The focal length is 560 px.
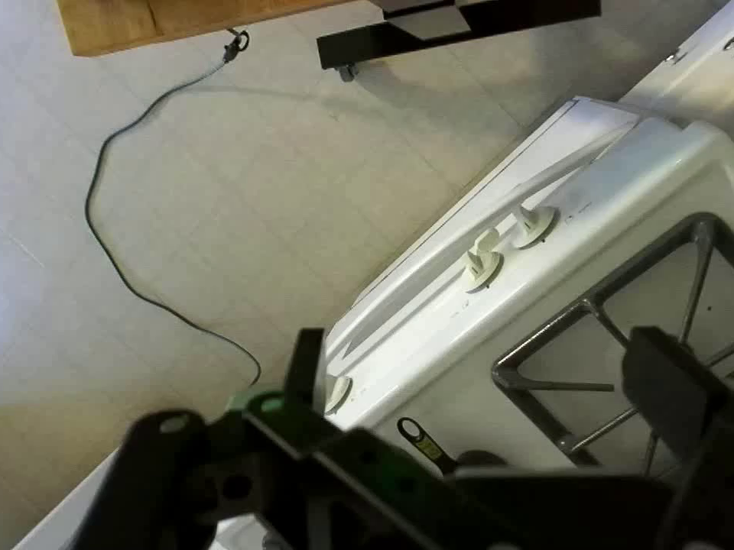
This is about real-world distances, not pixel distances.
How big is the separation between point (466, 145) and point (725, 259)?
0.980 metres

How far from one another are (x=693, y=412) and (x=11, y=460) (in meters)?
2.775

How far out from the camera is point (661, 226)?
1.683 feet

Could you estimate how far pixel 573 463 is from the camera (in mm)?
611

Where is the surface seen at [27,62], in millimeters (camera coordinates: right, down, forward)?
(-1014, -636, 1690)

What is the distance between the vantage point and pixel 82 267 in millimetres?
1919

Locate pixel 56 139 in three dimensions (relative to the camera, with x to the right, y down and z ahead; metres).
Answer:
(-0.966, -0.424, 1.763)

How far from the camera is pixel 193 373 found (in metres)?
1.947

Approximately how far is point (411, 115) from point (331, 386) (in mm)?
914

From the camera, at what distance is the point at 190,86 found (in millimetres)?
1587

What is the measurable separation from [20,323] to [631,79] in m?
2.134

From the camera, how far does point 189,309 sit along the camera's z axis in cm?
186.0

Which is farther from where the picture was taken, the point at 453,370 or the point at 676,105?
the point at 676,105

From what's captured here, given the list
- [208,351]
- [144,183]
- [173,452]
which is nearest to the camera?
[173,452]

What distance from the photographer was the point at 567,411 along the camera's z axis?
605 mm

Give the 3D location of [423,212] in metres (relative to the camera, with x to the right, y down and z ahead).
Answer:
(0.153, -0.170, 1.527)

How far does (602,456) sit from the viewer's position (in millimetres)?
608

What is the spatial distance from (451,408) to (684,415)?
1.674ft

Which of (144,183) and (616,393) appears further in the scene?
(144,183)

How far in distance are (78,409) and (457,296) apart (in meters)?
1.975

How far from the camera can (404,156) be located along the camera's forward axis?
58.61 inches

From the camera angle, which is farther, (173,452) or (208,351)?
(208,351)

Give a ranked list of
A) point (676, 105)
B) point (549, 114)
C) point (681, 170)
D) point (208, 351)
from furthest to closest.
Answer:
1. point (208, 351)
2. point (549, 114)
3. point (676, 105)
4. point (681, 170)
